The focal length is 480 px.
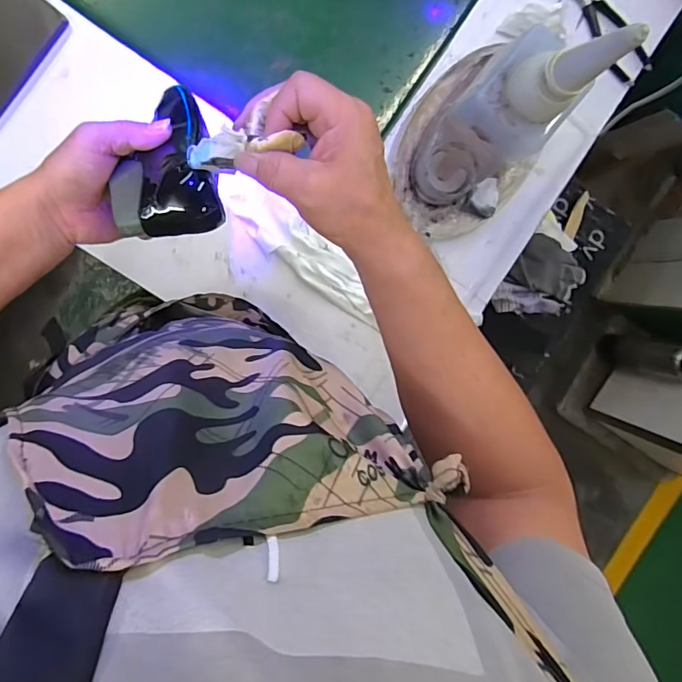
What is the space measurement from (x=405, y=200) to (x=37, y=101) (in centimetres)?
49.1

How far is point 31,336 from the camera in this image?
4.142 ft

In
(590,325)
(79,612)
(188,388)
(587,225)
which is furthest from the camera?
(590,325)

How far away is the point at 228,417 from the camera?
0.265 meters

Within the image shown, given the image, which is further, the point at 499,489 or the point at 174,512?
the point at 499,489

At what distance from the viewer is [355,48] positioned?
2.152 feet

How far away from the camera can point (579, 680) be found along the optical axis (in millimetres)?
230

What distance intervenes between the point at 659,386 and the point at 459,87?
1.169 meters

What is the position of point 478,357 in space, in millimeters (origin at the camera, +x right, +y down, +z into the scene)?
(96, 10, 358)

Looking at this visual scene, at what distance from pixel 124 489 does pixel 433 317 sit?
22.6cm

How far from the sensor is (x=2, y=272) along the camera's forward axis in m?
0.322

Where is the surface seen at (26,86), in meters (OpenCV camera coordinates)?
(-0.390, -0.315, 0.526)

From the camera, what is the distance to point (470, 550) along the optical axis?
0.257 m

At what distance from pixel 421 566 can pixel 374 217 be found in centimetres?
19.2

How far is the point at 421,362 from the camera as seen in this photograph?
35.7 cm

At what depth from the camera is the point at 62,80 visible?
54.0 centimetres

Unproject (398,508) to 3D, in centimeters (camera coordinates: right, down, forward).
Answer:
(2.7, 8.2, 25.3)

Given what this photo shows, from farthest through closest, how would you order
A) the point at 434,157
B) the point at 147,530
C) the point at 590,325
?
the point at 590,325 → the point at 434,157 → the point at 147,530

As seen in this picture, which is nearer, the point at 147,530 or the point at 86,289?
the point at 147,530

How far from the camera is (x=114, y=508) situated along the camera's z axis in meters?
0.184

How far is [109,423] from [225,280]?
16.08 inches

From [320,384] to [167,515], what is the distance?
0.160 metres

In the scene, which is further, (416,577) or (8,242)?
(8,242)
